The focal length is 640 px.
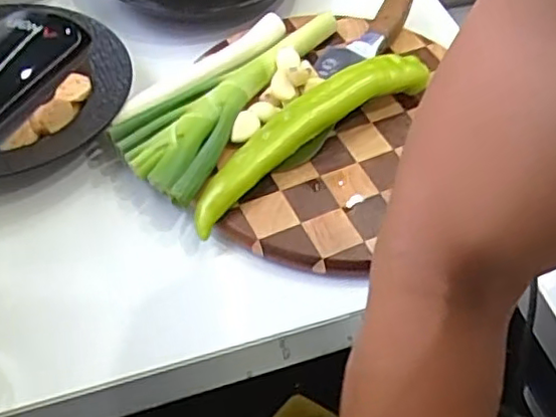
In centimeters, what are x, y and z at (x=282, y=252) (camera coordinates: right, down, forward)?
(0.4, 3.5, 49.9)

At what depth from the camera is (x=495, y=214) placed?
0.873 ft

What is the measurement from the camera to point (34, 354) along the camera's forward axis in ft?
1.599

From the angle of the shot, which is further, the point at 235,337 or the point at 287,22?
the point at 287,22

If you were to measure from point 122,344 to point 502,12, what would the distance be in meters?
0.376

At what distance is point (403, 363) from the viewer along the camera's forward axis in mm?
298

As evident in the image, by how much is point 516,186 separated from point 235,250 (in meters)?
0.285

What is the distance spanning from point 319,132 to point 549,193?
307mm

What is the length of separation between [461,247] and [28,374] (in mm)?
354

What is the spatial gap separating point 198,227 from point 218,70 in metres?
0.161

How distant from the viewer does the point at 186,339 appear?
1.673ft

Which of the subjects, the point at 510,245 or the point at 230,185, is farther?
the point at 230,185

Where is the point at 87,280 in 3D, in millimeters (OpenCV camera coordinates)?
(-148, 57, 508)

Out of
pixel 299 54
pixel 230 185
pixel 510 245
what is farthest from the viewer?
pixel 299 54

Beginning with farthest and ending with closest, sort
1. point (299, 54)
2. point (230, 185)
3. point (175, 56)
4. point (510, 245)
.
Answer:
1. point (175, 56)
2. point (299, 54)
3. point (230, 185)
4. point (510, 245)

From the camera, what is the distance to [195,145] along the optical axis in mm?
527

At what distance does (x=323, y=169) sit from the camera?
0.540 metres

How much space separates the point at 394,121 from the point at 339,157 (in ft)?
0.234

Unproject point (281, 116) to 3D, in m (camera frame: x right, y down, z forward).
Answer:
(0.003, -0.080, 0.546)

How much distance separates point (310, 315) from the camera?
1.662 feet

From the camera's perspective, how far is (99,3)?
65.7cm

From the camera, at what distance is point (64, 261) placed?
512 millimetres

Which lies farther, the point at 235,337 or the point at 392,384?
the point at 235,337
